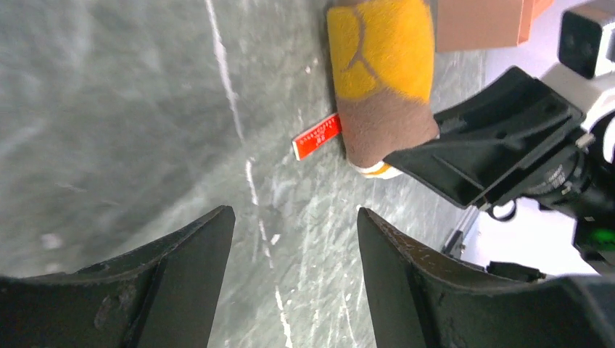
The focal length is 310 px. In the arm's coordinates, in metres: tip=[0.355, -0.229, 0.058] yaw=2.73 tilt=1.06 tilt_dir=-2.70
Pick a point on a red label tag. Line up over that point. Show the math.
Red label tag: at (317, 137)
Spot straight below the gripper: (226, 194)
Gap right in the picture ≈ 0.082 m
Gap up in the picture ≈ 0.032 m
Picture right, in the arm's axes = (cos(yaw), sin(yaw)) = (cos(2.73), sin(2.73)) = (-0.916, 0.400)
Picture up, in the arm's axes = (-sin(yaw), cos(yaw)) = (-0.400, -0.916)
Move = gap right × picture right + gap up × picture up = 0.082 × (-0.916, 0.400) + 0.032 × (-0.400, -0.916) = (-0.088, 0.003) m
Goal = tip + move = (0.355, -0.229) + (-0.088, 0.003) = (0.267, -0.226) m
Length of the move = √((-0.088)² + 0.003²) = 0.088 m
Lined up before moving (within 0.02 m)? 0.088 ≥ 0.02, so no
